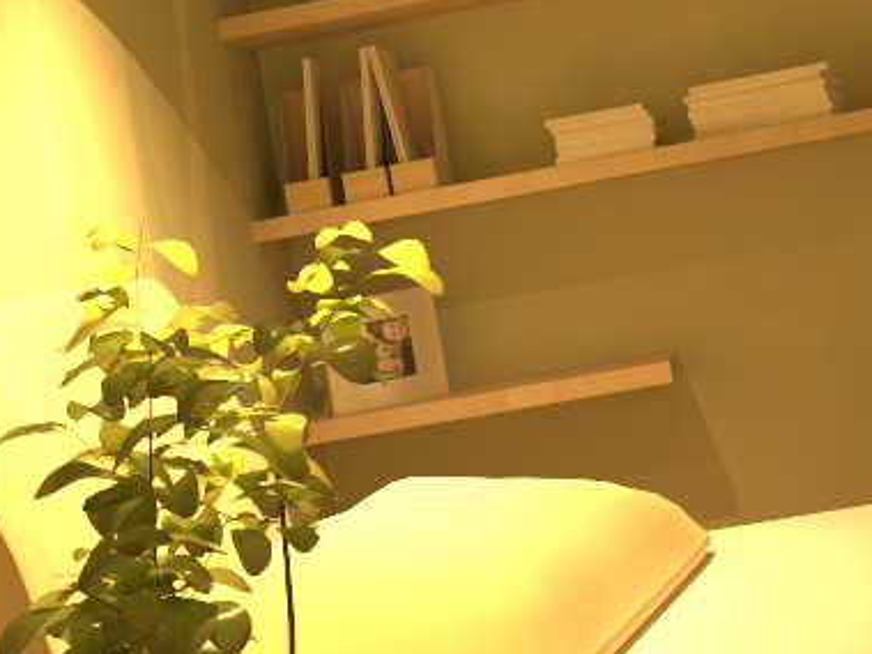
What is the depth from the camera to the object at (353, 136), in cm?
409.2
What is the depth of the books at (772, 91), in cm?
400.5
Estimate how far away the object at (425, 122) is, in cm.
408.2
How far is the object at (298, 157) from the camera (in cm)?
410.4
